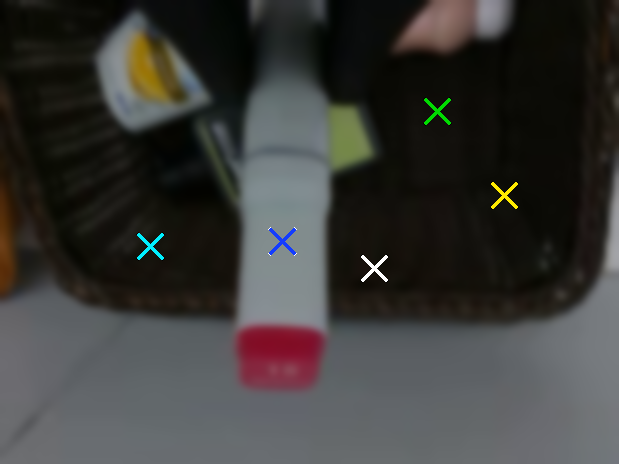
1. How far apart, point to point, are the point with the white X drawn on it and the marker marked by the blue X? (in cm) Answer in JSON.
{"estimate_cm": 24.3}
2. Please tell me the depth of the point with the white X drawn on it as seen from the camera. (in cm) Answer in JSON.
{"estimate_cm": 33.1}
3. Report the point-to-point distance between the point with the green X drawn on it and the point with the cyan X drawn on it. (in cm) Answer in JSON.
{"estimate_cm": 20.2}
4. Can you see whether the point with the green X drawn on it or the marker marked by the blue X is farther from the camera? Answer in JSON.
{"estimate": "point with the green X drawn on it"}
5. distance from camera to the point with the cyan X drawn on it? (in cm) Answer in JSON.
{"estimate_cm": 38.4}
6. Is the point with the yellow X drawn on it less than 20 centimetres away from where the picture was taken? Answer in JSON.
{"estimate": false}
